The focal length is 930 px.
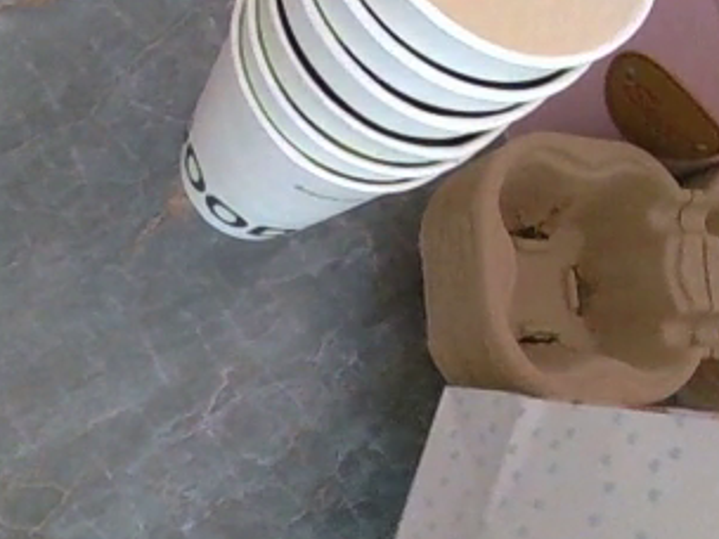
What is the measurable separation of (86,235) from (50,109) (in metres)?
0.052

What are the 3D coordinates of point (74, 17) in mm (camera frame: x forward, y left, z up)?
(377, 116, 103)

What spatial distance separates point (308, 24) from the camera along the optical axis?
23.6cm

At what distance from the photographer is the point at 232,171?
0.321 metres

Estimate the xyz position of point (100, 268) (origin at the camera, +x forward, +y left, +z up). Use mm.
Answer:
(357, 101, 0)

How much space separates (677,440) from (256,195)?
0.159 m

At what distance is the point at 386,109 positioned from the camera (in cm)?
24.5

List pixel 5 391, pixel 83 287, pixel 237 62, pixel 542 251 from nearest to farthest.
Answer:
1. pixel 237 62
2. pixel 5 391
3. pixel 83 287
4. pixel 542 251

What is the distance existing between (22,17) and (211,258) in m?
0.122

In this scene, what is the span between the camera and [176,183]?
1.244 ft

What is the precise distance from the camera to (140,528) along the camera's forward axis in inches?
13.41

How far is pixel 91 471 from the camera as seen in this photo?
0.338m

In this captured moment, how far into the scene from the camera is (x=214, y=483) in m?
0.357

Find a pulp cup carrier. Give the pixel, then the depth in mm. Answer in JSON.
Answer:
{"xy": [646, 265], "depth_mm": 387}

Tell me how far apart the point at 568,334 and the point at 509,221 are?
0.183 feet

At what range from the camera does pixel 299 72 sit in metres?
0.250

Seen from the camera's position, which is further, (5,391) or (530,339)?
(530,339)

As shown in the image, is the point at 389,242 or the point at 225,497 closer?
the point at 225,497
